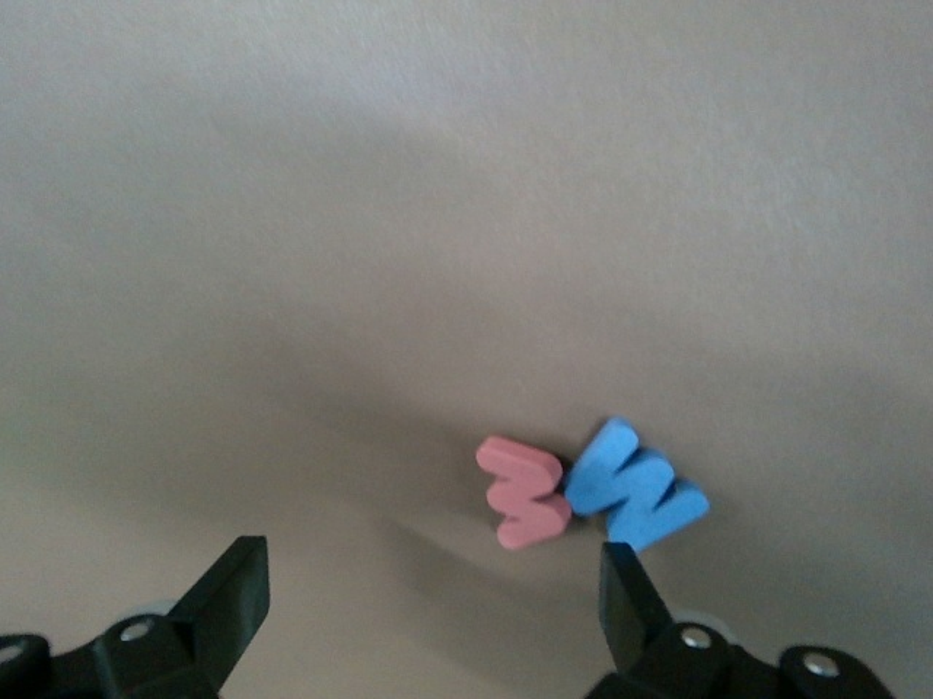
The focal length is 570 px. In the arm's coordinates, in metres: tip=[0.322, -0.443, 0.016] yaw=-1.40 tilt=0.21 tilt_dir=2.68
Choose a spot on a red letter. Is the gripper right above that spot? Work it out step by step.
Red letter: pixel (521, 491)
Going straight down, the gripper lands at: (448, 526)
Gap right in the picture: about 0.024 m
Gap up in the picture: about 0.017 m
Picture right, in the arm's axes = (cos(yaw), sin(yaw)) = (cos(-1.40), sin(-1.40)) = (0.170, -0.985)
Picture up, in the arm's axes = (-sin(yaw), cos(yaw)) = (0.985, 0.170)
Move = gap right * picture right + gap up * picture up = 0.024 * (0.170, -0.985) + 0.017 * (0.985, 0.170) = (0.021, -0.021) m
Goal = tip + move = (0.322, -0.443) + (0.021, -0.021) = (0.343, -0.464) m
Length of the move = sqrt(0.021^2 + (-0.021)^2) = 0.030 m
Lined up (within 0.02 m)? 0.030 >= 0.02, so no
